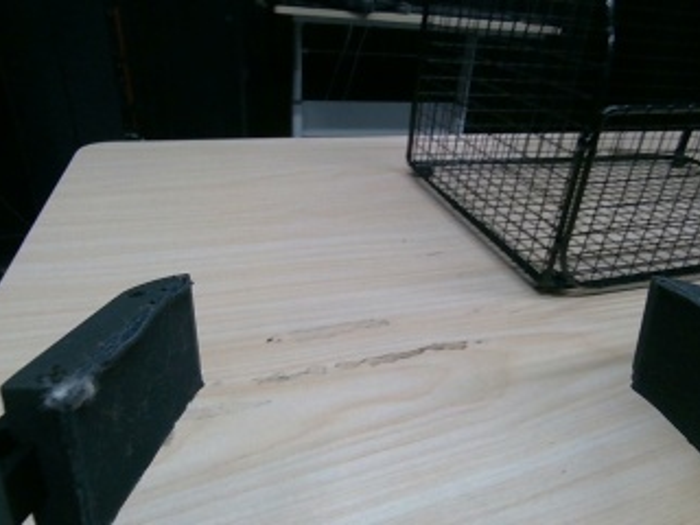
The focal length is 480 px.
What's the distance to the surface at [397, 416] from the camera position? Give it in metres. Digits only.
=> 0.176
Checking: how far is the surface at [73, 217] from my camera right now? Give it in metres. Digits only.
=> 0.311
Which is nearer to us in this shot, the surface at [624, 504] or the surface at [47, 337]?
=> surface at [624, 504]
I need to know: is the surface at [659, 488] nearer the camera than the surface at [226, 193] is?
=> Yes.
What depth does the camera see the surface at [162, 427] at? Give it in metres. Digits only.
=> 0.078
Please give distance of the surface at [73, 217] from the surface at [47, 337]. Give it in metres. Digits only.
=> 0.129
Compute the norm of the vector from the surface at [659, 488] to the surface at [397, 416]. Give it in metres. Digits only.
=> 0.090
